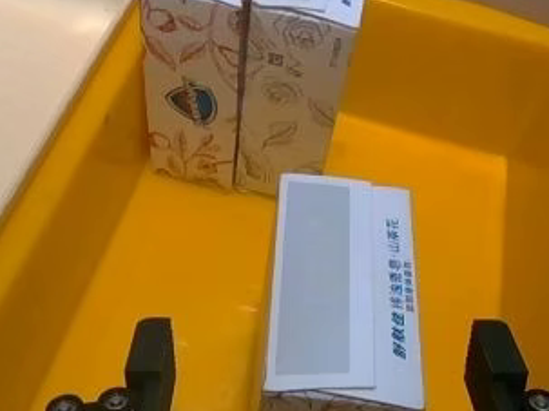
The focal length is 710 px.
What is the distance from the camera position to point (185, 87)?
0.258 m

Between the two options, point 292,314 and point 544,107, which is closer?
point 292,314

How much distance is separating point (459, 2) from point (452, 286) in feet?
0.387

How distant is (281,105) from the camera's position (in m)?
0.257

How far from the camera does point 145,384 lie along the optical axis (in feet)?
0.501

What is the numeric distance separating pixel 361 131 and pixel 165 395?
0.675 ft

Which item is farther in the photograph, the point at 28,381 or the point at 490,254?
the point at 490,254

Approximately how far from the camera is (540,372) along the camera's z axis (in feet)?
0.755

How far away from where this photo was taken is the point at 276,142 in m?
0.273

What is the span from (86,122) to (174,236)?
0.074 m

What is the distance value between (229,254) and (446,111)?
0.120 metres

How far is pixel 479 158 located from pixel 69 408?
243 mm

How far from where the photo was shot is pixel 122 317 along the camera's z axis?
0.266m

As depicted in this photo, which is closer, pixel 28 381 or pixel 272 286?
pixel 272 286

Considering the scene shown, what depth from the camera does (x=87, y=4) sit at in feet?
1.170

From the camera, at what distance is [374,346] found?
158 millimetres

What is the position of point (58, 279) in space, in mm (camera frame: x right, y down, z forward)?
(-70, 24, 232)

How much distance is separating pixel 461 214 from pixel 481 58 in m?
0.068

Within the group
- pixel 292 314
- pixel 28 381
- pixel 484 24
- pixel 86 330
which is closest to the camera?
pixel 292 314

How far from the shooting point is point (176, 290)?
27.6cm

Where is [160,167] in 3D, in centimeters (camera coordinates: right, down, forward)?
(-4.8, -1.6, 29.9)

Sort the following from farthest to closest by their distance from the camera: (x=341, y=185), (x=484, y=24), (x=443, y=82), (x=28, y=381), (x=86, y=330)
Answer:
(x=443, y=82), (x=484, y=24), (x=86, y=330), (x=28, y=381), (x=341, y=185)

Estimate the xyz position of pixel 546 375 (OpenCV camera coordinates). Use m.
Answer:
(0.086, 0.054, 0.226)
